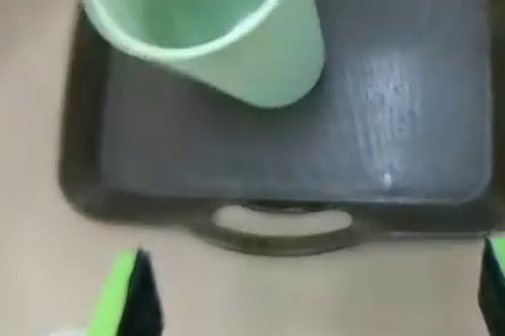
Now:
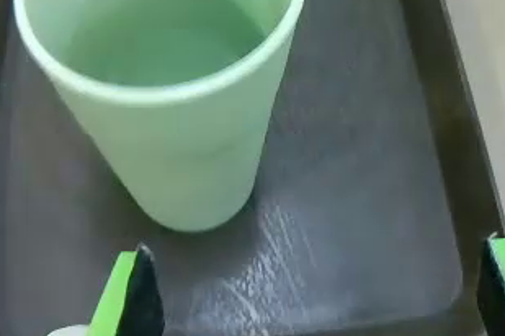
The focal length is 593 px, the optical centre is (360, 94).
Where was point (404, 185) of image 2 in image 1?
[454, 85]
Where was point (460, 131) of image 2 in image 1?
out of view
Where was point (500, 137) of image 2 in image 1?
out of view
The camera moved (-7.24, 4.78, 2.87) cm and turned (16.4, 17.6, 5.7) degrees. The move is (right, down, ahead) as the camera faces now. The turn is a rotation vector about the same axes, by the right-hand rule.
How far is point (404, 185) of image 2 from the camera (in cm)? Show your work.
Match in image 1: (454, 85)
Lens distortion: small
With the camera's turn undone = (454, 85) rotated by (-16.4, -17.6, -5.7) degrees = (277, 259)
Disparity in x = 277 - 404 = -127 px
Pixels from centre = 277 - 360 = -83 px
Depth = (focal length * move right - pixels from centre * move ahead) / disparity = (593 * (-7.24) - (-83) * 2.87) / (-127) = (-4293.32 - (-238.21)) / (-127) = -4055.11 / (-127) = 31.9 cm
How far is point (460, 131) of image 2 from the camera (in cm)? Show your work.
Match in image 1: out of view, so can't triangulate
Depth: about 32.6 cm
